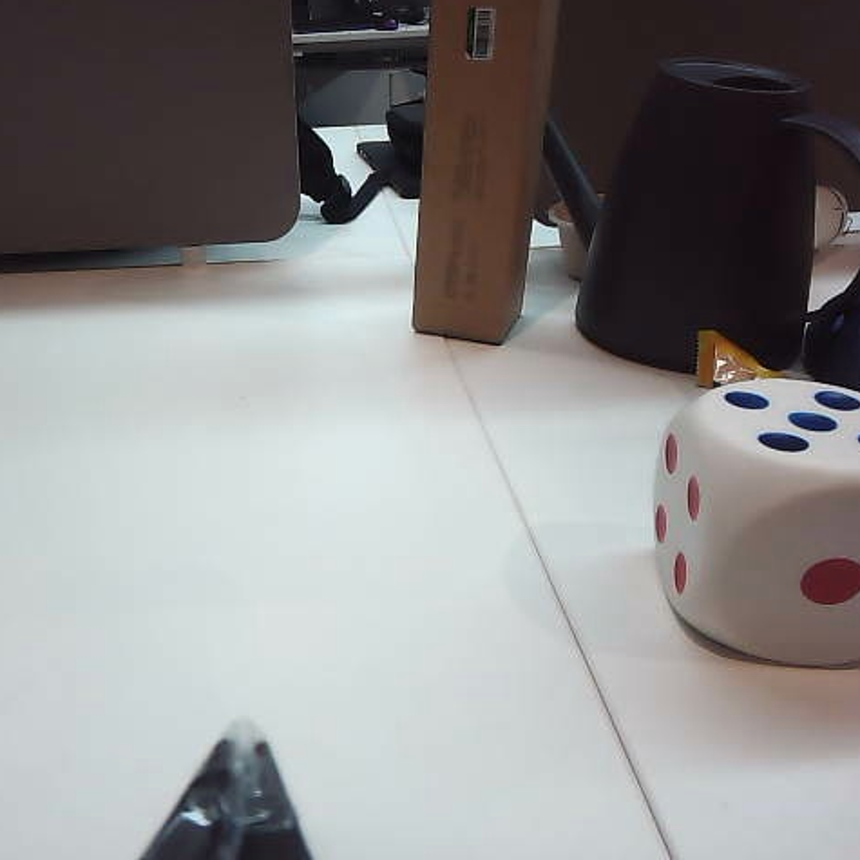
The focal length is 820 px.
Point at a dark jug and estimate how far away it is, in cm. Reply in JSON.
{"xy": [705, 209], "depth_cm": 50.8}
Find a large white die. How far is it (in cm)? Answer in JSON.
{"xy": [779, 516], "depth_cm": 28.0}
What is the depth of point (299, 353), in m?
0.590
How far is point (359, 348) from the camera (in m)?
0.594
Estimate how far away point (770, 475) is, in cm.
28.0
